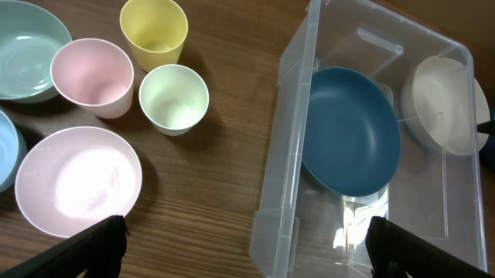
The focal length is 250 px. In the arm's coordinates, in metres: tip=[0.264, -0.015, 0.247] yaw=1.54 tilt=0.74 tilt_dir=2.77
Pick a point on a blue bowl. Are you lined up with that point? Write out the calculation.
Blue bowl: pixel (351, 150)
Where the gripper would land if it went straight down: (190, 206)
Error right in the image ~ 0.246 m
Error up in the image ~ 0.087 m
Image right, in the arm's axes = (cos(yaw), sin(yaw)) = (cos(1.54), sin(1.54)) = (0.031, 1.000)
Image up, in the arm's axes = (-sin(yaw), cos(yaw)) = (-1.000, 0.031)
Move = error right * image right + error up * image up = 0.246 * (0.031, 1.000) + 0.087 * (-1.000, 0.031) = (-0.079, 0.249) m
Goal = tip + move = (0.264, -0.015) + (-0.079, 0.249) = (0.185, 0.234) m
Length of the move = sqrt((-0.079)**2 + 0.249**2) = 0.261 m
Lined up (within 0.02 m)? 0.261 >= 0.02, so no
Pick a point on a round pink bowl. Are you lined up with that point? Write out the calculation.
Round pink bowl: pixel (80, 177)
Where the gripper would land if it went straight down: (190, 206)
Error right in the image ~ -0.135 m
Error up in the image ~ 0.033 m
Image right, in the arm's axes = (cos(yaw), sin(yaw)) = (cos(1.54), sin(1.54)) = (0.031, 1.000)
Image up, in the arm's axes = (-sin(yaw), cos(yaw)) = (-1.000, 0.031)
Move = error right * image right + error up * image up = -0.135 * (0.031, 1.000) + 0.033 * (-1.000, 0.031) = (-0.037, -0.134) m
Goal = tip + move = (0.264, -0.015) + (-0.037, -0.134) = (0.227, -0.149) m
Length of the move = sqrt((-0.037)**2 + (-0.134)**2) = 0.139 m
Lined up (within 0.02 m)? 0.139 >= 0.02, so no
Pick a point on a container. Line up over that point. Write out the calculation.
Container: pixel (354, 35)
Where the gripper would land if it went straight down: (190, 206)
Error right in the image ~ 0.218 m
Error up in the image ~ 0.251 m
Image right, in the arm's axes = (cos(yaw), sin(yaw)) = (cos(1.54), sin(1.54)) = (0.031, 1.000)
Image up, in the arm's axes = (-sin(yaw), cos(yaw)) = (-1.000, 0.031)
Move = error right * image right + error up * image up = 0.218 * (0.031, 1.000) + 0.251 * (-1.000, 0.031) = (-0.244, 0.226) m
Goal = tip + move = (0.264, -0.015) + (-0.244, 0.226) = (0.020, 0.211) m
Length of the move = sqrt((-0.244)**2 + 0.226**2) = 0.333 m
Already lined up (within 0.02 m)? 0.333 >= 0.02, so no
